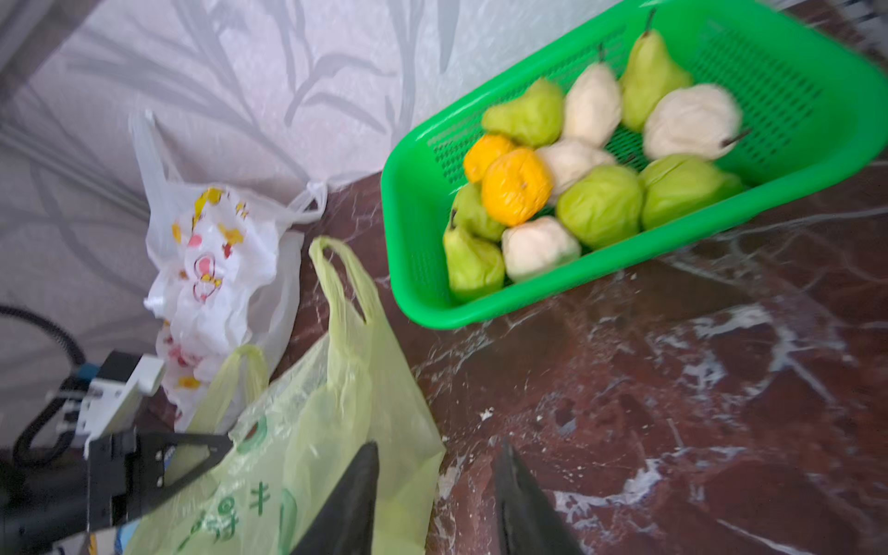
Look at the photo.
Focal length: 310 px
### For alignment with the green basket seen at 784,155, what lateral step should the arm take?
Right 27.2 centimeters.

### Which way to the wrinkled orange-yellow fruit seen at 516,186 from the tool tip, left or right?
Right.

### How far must the end effector travel sideways and vertically to aim directly at the green pear seen at 528,118?
Right 10.0 centimeters, then up 8.3 centimeters.

### Compute the depth of the green basket in camera coordinates.
Approx. 24.3 centimeters.

